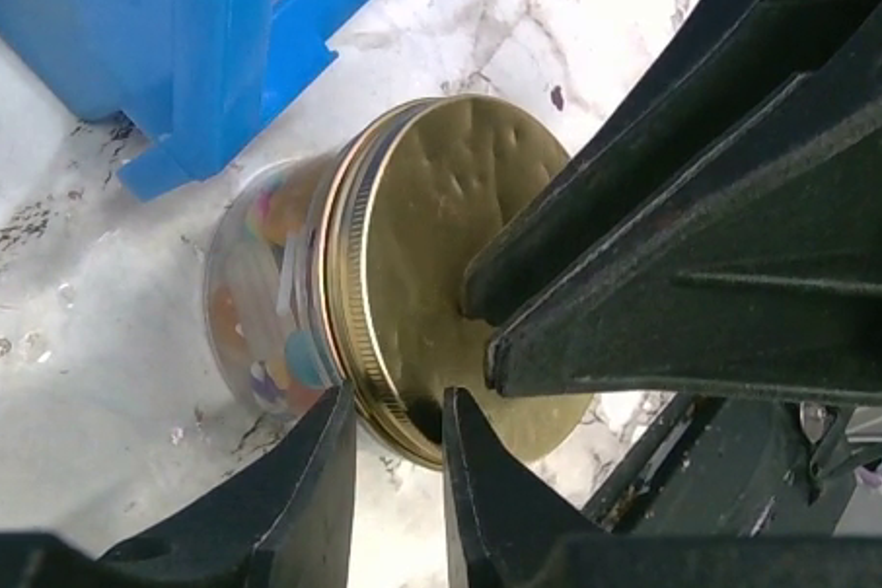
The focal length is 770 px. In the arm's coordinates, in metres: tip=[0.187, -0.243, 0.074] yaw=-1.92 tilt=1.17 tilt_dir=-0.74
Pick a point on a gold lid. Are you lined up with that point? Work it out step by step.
Gold lid: at (441, 172)
Where the gripper would land, going straight down: (398, 406)
Error right in the picture ~ 0.005 m
Error up in the picture ~ 0.047 m
Picture right, in the arm's axes = (cos(yaw), sin(yaw)) = (cos(-1.92), sin(-1.92)) = (-0.342, -0.940)
Picture up, in the arm's axes = (-sin(yaw), cos(yaw)) = (0.940, -0.342)
Move = error right * picture right + error up * picture up = 0.005 * (-0.342, -0.940) + 0.047 * (0.940, -0.342) = (0.042, -0.021) m
Goal = tip + move = (0.187, -0.243) + (0.042, -0.021) = (0.229, -0.264) m
Length of the move = sqrt(0.042**2 + (-0.021)**2) = 0.047 m
Lined up (within 0.02 m)? 0.047 >= 0.02, so no
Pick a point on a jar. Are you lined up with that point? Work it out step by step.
Jar: at (337, 259)
Where the gripper would land, going straight down: (398, 406)
Error right in the picture ~ -0.016 m
Error up in the picture ~ 0.027 m
Picture right, in the arm's axes = (cos(yaw), sin(yaw)) = (cos(-1.92), sin(-1.92)) = (-0.342, -0.940)
Picture up, in the arm's axes = (-sin(yaw), cos(yaw)) = (0.940, -0.342)
Move = error right * picture right + error up * picture up = -0.016 * (-0.342, -0.940) + 0.027 * (0.940, -0.342) = (0.031, 0.006) m
Goal = tip + move = (0.187, -0.243) + (0.031, 0.006) = (0.218, -0.237) m
Length of the move = sqrt(0.031**2 + 0.006**2) = 0.032 m
Lined up (within 0.02 m)? 0.032 >= 0.02, so no
